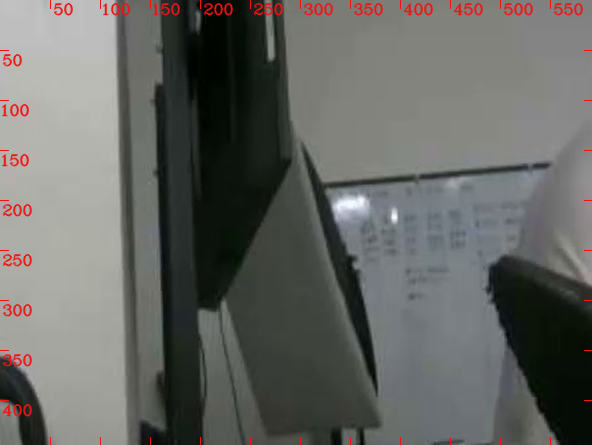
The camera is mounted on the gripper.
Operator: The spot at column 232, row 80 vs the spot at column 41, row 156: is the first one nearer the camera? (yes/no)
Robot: no
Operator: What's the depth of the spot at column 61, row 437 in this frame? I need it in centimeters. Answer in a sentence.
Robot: The spot at column 61, row 437 sits about 80.4 cm away.
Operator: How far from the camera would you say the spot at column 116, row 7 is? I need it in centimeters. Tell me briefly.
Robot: 92.4 cm.
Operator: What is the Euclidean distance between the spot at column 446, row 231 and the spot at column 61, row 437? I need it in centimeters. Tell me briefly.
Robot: 235.9 cm
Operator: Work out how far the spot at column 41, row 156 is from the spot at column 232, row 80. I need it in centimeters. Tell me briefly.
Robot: roughly 31.7 cm
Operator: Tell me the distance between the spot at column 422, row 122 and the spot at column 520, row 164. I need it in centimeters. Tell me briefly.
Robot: ~45.2 cm
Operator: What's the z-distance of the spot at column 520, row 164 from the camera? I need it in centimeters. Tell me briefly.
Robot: Approximately 316.8 cm.
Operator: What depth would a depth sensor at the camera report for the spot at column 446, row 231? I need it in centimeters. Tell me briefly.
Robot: 296.6 cm.
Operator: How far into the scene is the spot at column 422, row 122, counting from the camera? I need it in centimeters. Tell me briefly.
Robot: Around 331.8 cm.
